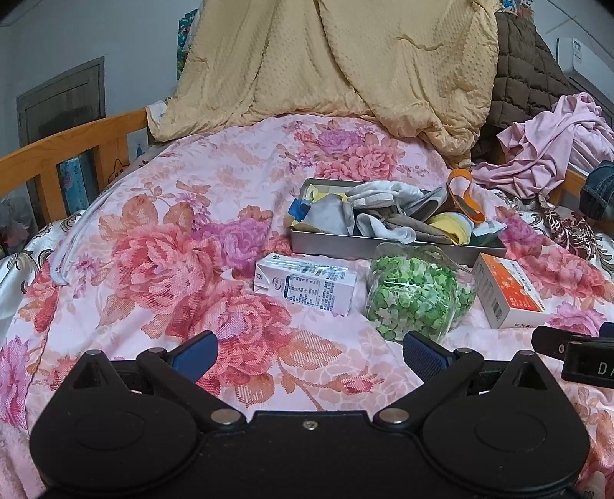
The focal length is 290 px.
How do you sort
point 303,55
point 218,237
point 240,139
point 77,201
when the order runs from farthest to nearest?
1. point 77,201
2. point 303,55
3. point 240,139
4. point 218,237

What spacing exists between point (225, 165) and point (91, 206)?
292 millimetres

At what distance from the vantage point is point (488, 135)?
755 millimetres

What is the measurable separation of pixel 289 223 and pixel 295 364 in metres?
0.24

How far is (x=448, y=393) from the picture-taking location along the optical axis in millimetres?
66

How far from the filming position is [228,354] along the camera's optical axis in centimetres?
23.6

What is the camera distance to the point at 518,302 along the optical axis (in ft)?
0.95

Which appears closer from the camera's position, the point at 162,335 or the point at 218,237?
the point at 162,335

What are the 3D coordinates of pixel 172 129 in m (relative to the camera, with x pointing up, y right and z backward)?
(0.371, -0.378, -0.660)

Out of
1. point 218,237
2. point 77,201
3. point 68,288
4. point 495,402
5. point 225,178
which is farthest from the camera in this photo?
point 77,201

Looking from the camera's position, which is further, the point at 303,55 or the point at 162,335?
the point at 303,55

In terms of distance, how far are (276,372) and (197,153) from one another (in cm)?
47.8

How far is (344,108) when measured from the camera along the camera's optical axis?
78.9cm

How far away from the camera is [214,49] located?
871mm

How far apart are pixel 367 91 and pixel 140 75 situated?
114.0 centimetres

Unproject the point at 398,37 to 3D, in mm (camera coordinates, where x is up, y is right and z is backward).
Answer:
(904, 347, -834)

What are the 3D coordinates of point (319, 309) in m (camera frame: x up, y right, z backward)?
(-0.048, 0.010, -0.307)

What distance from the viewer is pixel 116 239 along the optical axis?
0.28 metres

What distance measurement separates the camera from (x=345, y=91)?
0.81 meters

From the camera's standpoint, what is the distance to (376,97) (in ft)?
2.57

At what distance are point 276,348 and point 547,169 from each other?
75.8cm

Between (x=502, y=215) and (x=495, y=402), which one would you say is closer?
(x=495, y=402)

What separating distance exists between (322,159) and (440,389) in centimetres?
69.9
